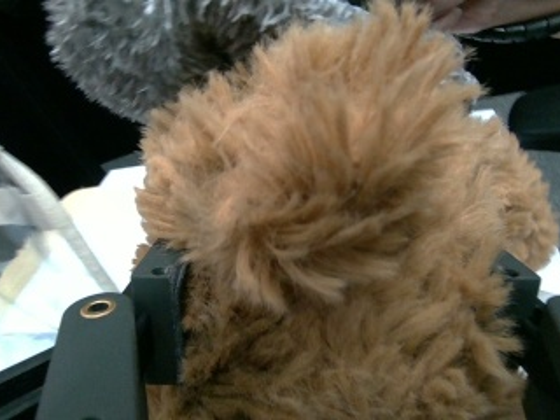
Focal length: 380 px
1. What is the distance between the camera and the bear @ (338, 228)?
1: 10.5 inches
2: 6.9 inches
3: 4.5 inches
4: 2.9 inches
4
2. Point (301, 202) — depth?
1: 8.0 inches
2: 13.2 inches
3: 4.9 inches
4: 2.9 inches
4
3. Work out how far point (363, 333) is from the camera's viewpoint.
1: 2.9 inches
2: 0.5 inches
3: 1.7 inches
4: 0.9 inches
1
4. Given 2 inches, is point (305, 403) nearer the camera than that?
1: No
2: Yes
1
5. Work out whether point (132, 200) or point (492, 371) is the more distant one.
1: point (132, 200)
2: point (492, 371)
1
6. i need the depth for point (440, 219)
1: 1.9 inches
2: 3.0 inches
3: 0.8 inches
4: 1.2 inches
2
